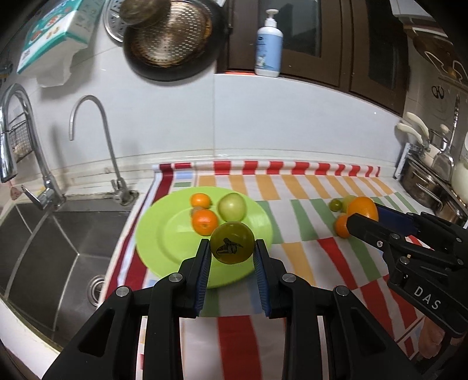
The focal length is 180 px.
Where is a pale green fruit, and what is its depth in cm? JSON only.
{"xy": [232, 207], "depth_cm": 28.8}
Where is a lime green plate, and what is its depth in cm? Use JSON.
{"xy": [164, 234], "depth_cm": 27.8}
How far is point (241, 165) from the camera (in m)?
0.431
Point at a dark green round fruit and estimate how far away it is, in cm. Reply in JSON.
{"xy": [232, 243], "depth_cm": 10.6}
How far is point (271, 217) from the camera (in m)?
0.330
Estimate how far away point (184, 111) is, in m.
0.366
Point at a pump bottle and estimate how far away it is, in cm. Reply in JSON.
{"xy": [268, 47], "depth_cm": 28.9}
